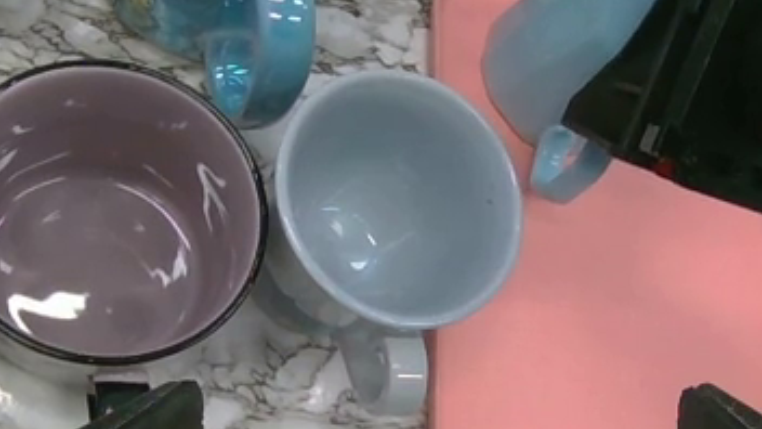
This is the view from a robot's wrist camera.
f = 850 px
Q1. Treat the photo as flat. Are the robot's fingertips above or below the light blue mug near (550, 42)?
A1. below

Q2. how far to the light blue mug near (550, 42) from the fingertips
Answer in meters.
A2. 0.237 m

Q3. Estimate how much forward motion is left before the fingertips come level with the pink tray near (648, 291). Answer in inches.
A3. 7.8 in

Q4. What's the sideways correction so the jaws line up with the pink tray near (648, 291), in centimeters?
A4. right: 9.5 cm

